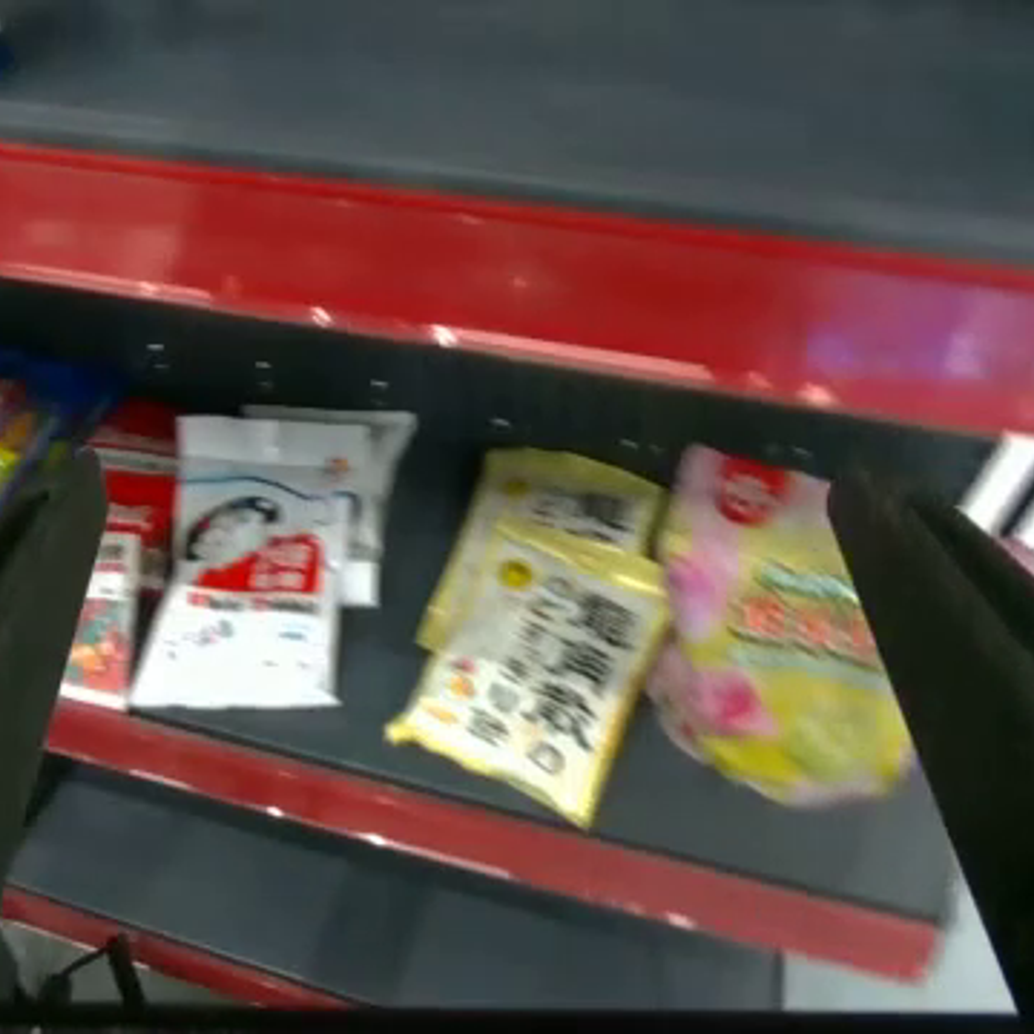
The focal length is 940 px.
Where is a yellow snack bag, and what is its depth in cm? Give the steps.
Position in the image: (524, 699)
Endpoints: (462, 624), (632, 700)
Size in the image = sqrt((632 - 462)^2 + (700 - 624)^2) = 186 px
Physical size ≈ 11.7 cm
Distance from the camera = focal length * physical size / size in the image = 940 * 11.7 / 186 = 59.1 cm
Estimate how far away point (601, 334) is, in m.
0.25
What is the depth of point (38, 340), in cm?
82.2
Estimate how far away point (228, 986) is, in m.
0.91
